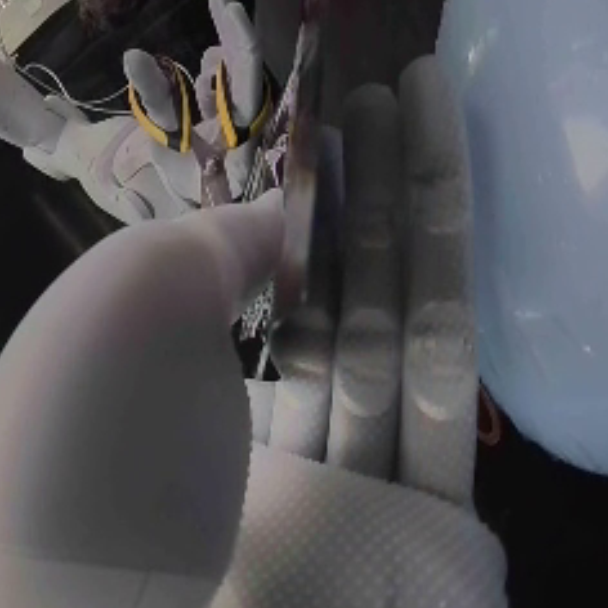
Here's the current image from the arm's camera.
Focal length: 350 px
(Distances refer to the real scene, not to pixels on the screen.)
Q: Based on this photo, what's the distance between the point at (94, 68) and the point at (498, 217)?
A: Roughly 63.1in.
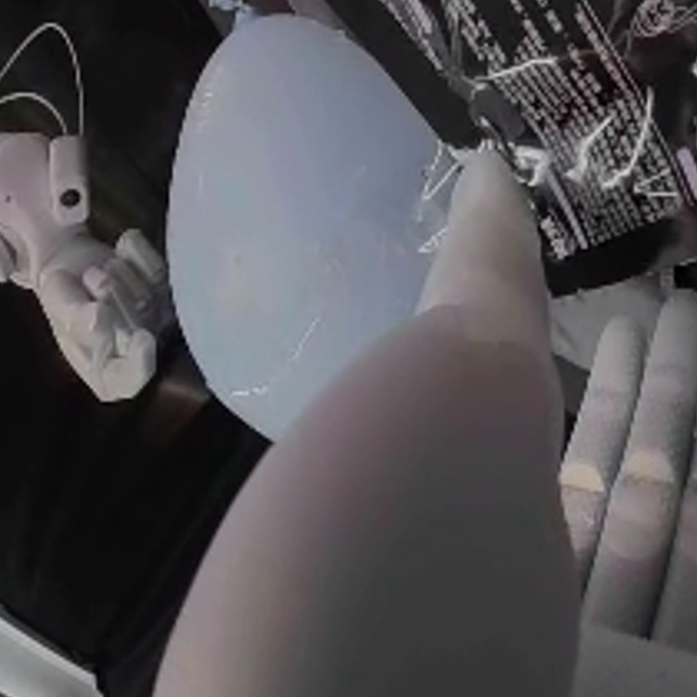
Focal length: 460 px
Q: Based on this photo, what's the distance between the point at (240, 346) and the point at (147, 609)?
A: Roughly 59.3in.
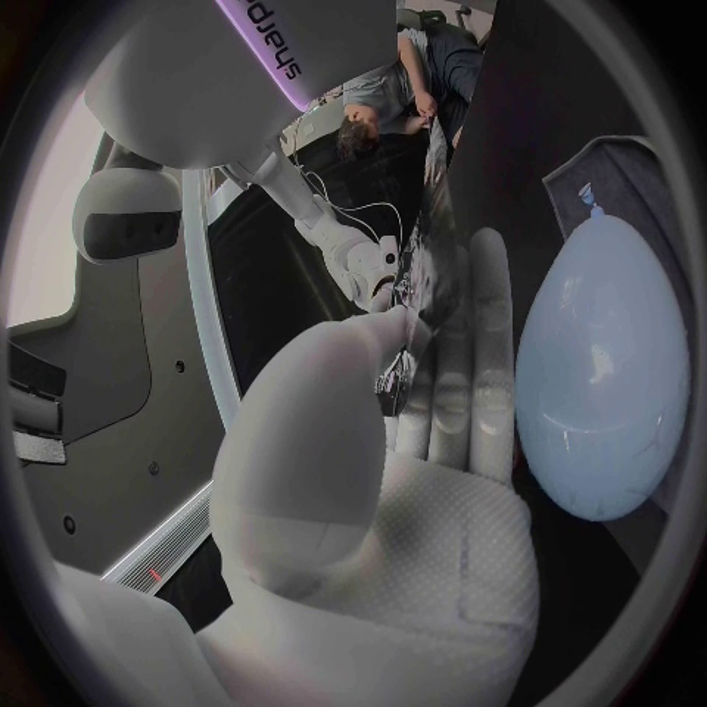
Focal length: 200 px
Q: Based on this photo, what's the distance between the point at (183, 285) and the point at (508, 196)?
A: Roughly 78.4in.
